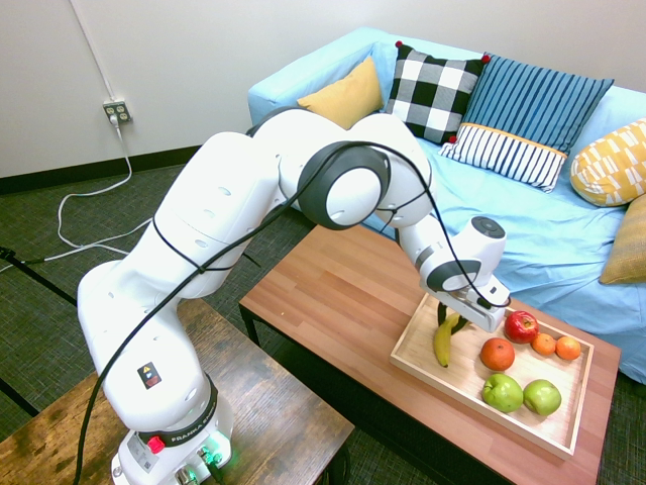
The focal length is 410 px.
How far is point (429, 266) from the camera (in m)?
0.786
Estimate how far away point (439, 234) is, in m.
0.817
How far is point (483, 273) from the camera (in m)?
0.827
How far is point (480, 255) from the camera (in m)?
0.784
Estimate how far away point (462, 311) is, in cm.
93.6
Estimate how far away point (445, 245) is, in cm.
79.2
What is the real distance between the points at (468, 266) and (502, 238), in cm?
8.5
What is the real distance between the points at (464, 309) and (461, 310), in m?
0.010
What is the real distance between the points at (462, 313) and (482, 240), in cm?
23.9
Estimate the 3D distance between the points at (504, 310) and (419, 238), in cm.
25.7
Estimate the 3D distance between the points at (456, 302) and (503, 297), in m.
0.109
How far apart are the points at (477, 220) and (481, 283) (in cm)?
14.0
